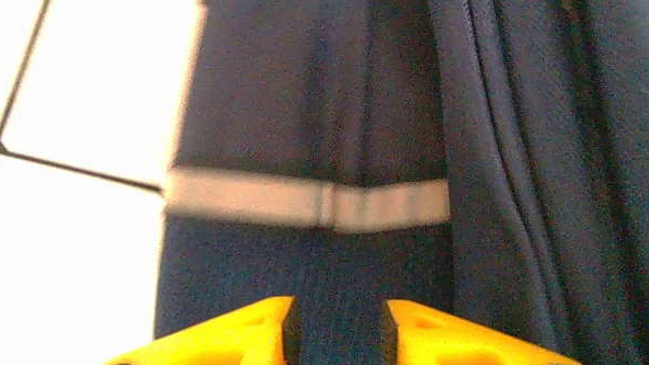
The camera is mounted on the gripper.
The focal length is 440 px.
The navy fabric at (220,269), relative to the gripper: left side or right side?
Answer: left
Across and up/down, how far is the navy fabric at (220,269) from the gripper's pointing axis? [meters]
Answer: 0.042 meters left, then 0.031 meters down
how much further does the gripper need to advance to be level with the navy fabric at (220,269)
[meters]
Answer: roughly 0.053 meters
